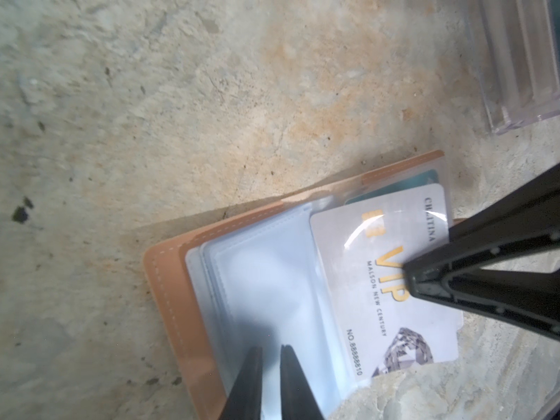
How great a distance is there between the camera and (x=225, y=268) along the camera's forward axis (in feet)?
0.29

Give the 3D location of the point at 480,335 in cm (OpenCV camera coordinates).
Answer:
(15.0, 8.8, 17.6)

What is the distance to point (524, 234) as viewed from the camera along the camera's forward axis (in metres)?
0.09

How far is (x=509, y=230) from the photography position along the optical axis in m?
0.09

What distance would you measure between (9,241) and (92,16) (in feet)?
0.23

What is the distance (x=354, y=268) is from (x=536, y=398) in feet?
0.89

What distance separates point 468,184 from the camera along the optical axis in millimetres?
161

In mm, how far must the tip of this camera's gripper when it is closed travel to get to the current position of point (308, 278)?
32

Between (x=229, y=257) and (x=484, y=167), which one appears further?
(x=484, y=167)

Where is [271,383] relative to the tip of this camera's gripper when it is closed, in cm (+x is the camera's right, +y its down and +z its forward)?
(-0.1, 1.6, 0.6)

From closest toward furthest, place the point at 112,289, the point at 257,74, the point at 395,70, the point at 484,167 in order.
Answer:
the point at 112,289 < the point at 257,74 < the point at 395,70 < the point at 484,167

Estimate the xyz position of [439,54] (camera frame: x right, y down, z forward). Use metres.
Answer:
(0.092, -0.085, 0.144)

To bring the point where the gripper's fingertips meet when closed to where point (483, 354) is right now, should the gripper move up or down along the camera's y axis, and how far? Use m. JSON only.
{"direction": "down", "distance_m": 0.048}

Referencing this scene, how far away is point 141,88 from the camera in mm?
80

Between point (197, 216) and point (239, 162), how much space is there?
2.6cm

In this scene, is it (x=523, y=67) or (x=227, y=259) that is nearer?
(x=227, y=259)

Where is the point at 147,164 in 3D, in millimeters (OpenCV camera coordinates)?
(-46, -15, 81)

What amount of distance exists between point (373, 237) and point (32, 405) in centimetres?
13.5

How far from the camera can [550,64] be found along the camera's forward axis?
0.546ft

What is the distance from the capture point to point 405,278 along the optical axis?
0.377 feet

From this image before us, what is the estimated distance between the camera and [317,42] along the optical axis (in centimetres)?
10.9

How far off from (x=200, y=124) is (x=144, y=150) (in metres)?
0.02

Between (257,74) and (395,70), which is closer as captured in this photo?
(257,74)

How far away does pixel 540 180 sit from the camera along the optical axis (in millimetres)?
97

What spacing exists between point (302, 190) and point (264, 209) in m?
0.02

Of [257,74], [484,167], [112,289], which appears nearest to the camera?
[112,289]

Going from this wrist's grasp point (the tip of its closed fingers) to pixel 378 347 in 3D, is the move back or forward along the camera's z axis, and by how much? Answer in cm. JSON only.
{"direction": "forward", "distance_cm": 2.5}
